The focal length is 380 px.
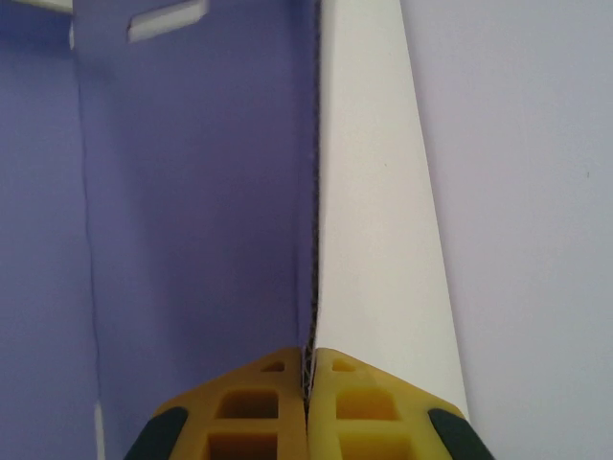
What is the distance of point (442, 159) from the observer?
488 mm

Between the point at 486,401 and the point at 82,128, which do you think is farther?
the point at 486,401

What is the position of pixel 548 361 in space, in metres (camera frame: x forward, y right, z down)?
(0.489, 0.316, 0.175)

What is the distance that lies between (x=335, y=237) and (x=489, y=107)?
24.9 centimetres

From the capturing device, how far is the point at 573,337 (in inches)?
17.99

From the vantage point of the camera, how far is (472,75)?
1.414 ft

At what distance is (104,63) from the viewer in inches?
5.35

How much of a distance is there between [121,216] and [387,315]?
333 mm

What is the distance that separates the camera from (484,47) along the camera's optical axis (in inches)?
16.26

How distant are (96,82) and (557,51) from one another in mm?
422

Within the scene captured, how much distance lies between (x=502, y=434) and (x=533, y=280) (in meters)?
0.281

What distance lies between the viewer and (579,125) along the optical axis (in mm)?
379

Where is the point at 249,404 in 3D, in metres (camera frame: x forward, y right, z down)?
(0.073, -0.012, 0.034)

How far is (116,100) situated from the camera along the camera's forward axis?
13.7 cm

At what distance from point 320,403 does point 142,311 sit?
0.301 ft

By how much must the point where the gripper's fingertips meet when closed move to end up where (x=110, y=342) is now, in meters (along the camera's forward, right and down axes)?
(0.038, -0.071, 0.004)

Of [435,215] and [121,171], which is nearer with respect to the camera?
[121,171]

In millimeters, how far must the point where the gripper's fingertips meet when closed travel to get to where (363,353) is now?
302

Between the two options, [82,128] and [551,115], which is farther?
[551,115]

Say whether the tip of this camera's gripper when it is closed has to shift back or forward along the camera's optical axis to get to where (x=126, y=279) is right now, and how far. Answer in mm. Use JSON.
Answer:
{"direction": "forward", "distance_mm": 41}

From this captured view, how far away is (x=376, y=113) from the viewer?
41.0cm

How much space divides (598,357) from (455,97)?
35.9 centimetres

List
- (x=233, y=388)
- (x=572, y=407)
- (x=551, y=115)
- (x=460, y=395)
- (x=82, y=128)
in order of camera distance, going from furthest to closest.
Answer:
(x=460, y=395)
(x=572, y=407)
(x=551, y=115)
(x=82, y=128)
(x=233, y=388)

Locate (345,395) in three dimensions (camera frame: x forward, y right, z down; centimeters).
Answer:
(7.1, 0.7, 3.2)

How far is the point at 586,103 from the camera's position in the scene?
1.211 feet

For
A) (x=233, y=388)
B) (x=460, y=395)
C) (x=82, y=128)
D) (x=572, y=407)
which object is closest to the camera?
(x=233, y=388)

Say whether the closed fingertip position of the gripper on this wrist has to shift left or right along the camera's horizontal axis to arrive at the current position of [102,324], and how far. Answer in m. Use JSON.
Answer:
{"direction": "left", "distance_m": 0.074}
